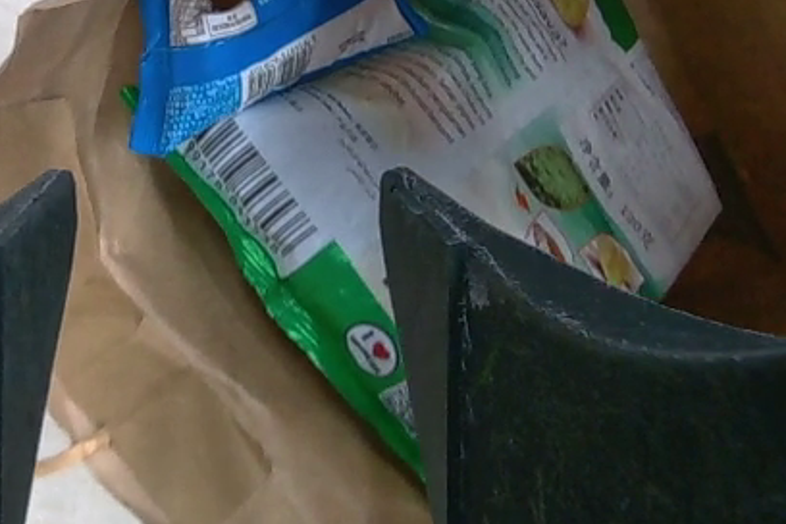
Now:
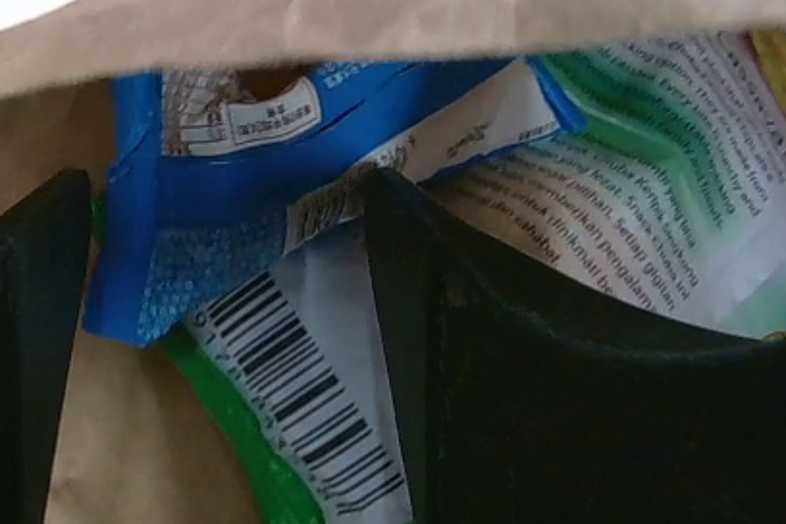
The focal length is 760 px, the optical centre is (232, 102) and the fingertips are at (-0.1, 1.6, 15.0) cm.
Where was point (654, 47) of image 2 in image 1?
out of view
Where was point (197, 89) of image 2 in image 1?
[189, 8]
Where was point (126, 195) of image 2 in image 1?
[151, 71]
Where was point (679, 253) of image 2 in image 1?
[480, 99]
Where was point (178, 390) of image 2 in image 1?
[185, 195]
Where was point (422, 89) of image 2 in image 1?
[320, 6]
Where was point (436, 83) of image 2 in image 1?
[328, 3]
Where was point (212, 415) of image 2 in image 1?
[206, 207]
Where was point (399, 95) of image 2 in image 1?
[305, 10]
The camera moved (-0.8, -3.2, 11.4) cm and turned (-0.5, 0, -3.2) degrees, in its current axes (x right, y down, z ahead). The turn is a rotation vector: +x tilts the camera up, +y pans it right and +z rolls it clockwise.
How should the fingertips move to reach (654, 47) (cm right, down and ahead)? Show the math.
In image 1: out of view, so can't triangulate
Depth ~ 19.2 cm
Right of the camera = (x - centre x) * depth / focal length = (654 - 232) * 19.2 / 760 = 10.7 cm
Down from the camera = (y - centre y) * depth / focal length = (47 - 102) * 19.2 / 760 = -1.4 cm
From the fingertips = (right, down, depth) - fingertips = (10.7, -1.4, 19.2) - (-0.1, 1.6, 15.0) = (10.8, -3.0, 4.2) cm
Would closing now pinch that exact spot? no
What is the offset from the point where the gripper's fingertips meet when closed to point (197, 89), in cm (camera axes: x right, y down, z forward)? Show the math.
In image 1: (189, 8)
Lens distortion: small
Without the rotation = (189, 8) rotated by (0.5, 0, 3.2) degrees = (194, -1)
Parallax in y = -1 - 89 = -90 px
Pixels from centre = -1 - 102 = -103 px
Depth = (focal length * move down - pixels from centre * move ahead) / parallax = (760 * (-3.2) - (-103) * 11.4) / (-90) = (-2432 - (-1174.2)) / (-90) = -1257.8 / (-90) = 14.0 cm
Right of the camera = (x - centre x) * depth / focal length = (197 - 232) * 14.0 / 760 = -0.6 cm
Down from the camera = (y - centre y) * depth / focal length = (89 - 102) * 14.0 / 760 = -0.2 cm
From the fingertips = (right, down, depth) - fingertips = (-0.6, -0.2, 14.0) - (-0.1, 1.6, 15.0) = (-0.5, -1.8, -1.0) cm
Would closing now pinch that exact spot? no
